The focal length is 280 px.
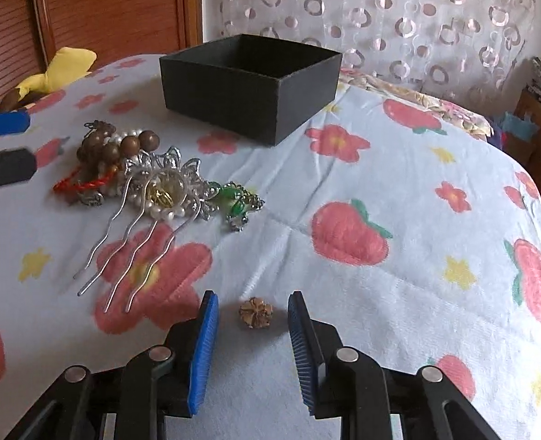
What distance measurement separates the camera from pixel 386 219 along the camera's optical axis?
0.567 feet

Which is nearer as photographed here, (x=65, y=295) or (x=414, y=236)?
(x=65, y=295)

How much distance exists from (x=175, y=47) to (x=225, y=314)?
1.396m

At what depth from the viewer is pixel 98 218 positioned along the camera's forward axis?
0.519 ft

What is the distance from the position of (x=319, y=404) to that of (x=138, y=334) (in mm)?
89

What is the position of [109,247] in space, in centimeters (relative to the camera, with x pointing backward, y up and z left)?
(-14.5, -1.5, 9.2)

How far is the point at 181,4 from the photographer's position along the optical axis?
1.009 m

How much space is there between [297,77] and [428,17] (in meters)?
1.940

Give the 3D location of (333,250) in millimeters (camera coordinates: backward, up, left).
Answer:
(-154, -17, -35)

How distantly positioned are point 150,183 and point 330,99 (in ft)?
0.687

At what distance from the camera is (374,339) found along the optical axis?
0.120 meters

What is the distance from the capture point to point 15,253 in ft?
0.435

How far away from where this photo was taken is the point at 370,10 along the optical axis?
1435 millimetres

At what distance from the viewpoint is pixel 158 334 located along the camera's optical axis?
11.5 cm

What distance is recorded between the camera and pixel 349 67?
1.795m

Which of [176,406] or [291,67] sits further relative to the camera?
[291,67]

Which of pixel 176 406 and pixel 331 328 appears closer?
pixel 176 406

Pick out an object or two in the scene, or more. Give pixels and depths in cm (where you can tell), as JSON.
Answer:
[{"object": "flowered table cover", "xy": [415, 288], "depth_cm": 13.9}, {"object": "red cord", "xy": [81, 187]}]
